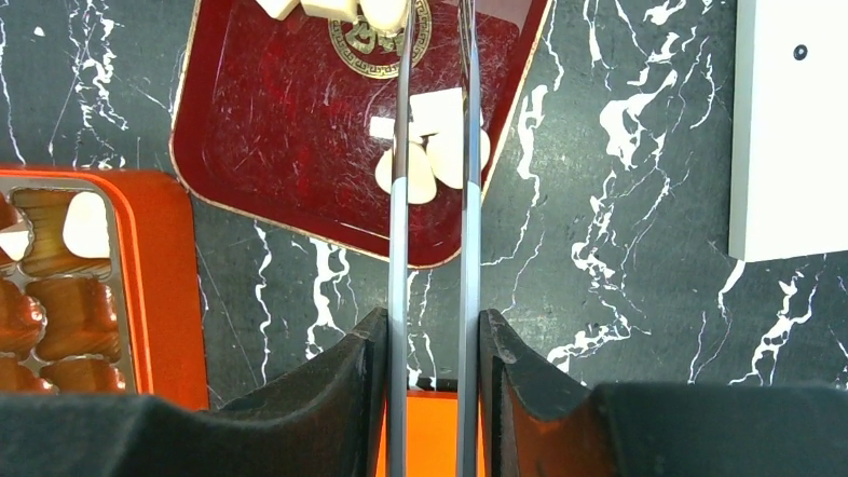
<question>Distance the end effector must still advance to come level with the orange compartmented box at pixel <109, 220>?
(A) 3.4 cm
(B) 7.2 cm</question>
<answer>B</answer>
<question>What distance separates the dark red tray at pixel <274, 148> from the camera?
(A) 6.9 cm
(B) 13.4 cm
(C) 26.4 cm
(D) 3.5 cm</question>
<answer>C</answer>
<question>I need to center on the orange compartmented box at pixel <109, 220>. Shift left or right?
(A) right
(B) left</question>
<answer>B</answer>
<question>To center the gripper on the dark red tray, go left or right?
(A) left
(B) right</question>
<answer>A</answer>
